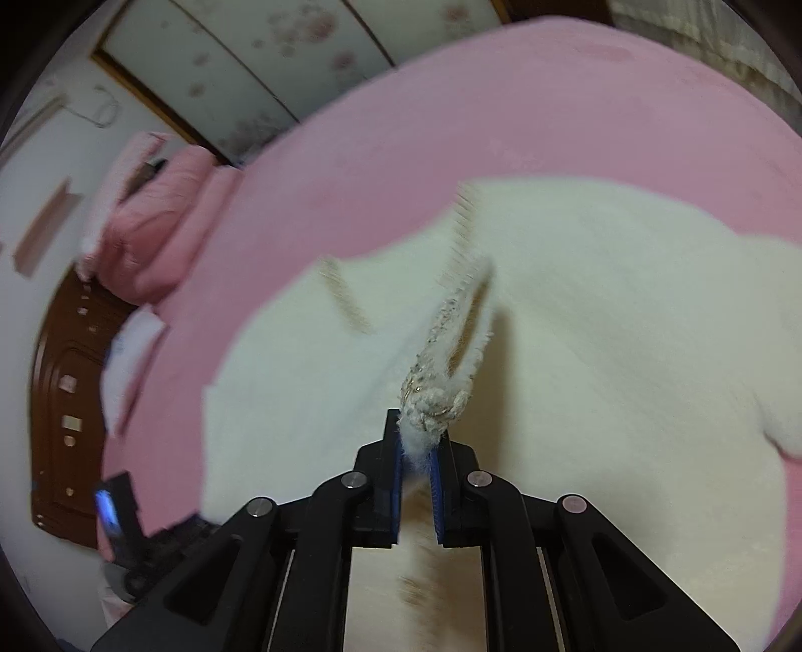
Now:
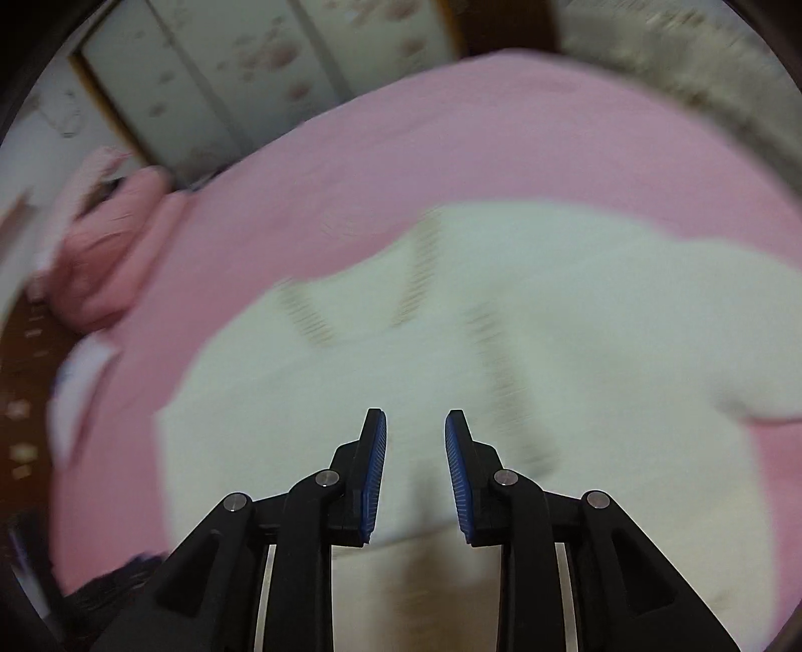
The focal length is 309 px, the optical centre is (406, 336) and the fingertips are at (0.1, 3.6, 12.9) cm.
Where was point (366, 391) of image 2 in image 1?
[396, 380]
